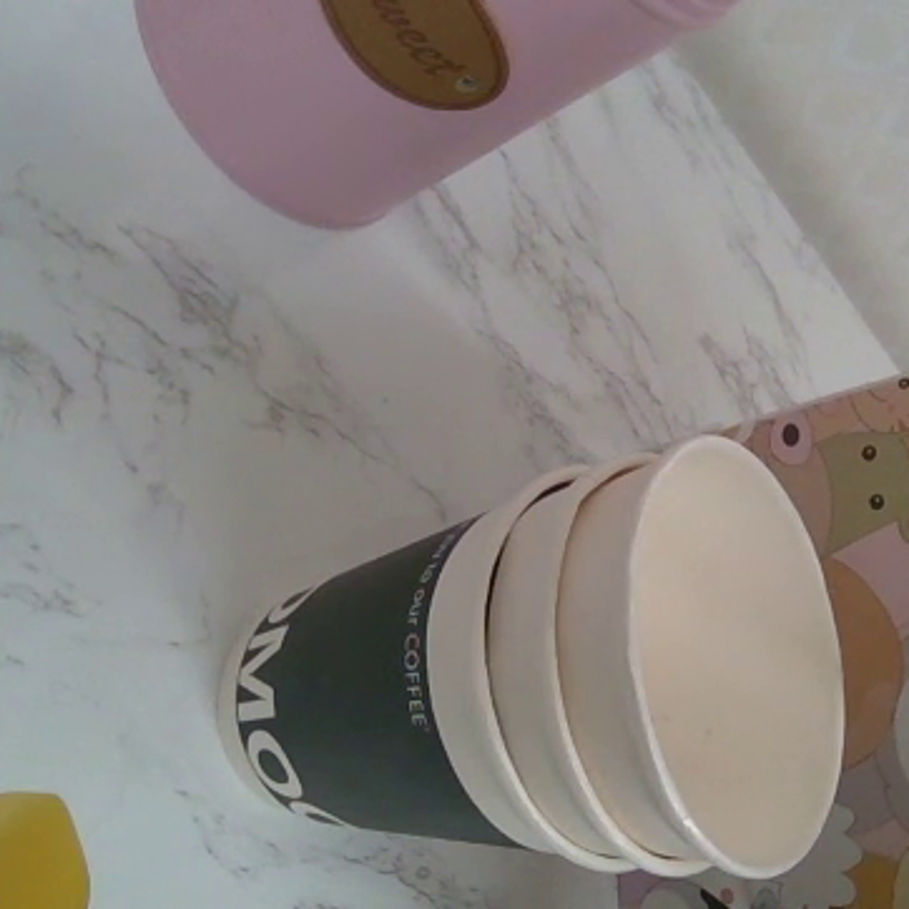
Figure out the distance from the fingertips to the cup at (701,666). Give it in inches. 5.3 in.
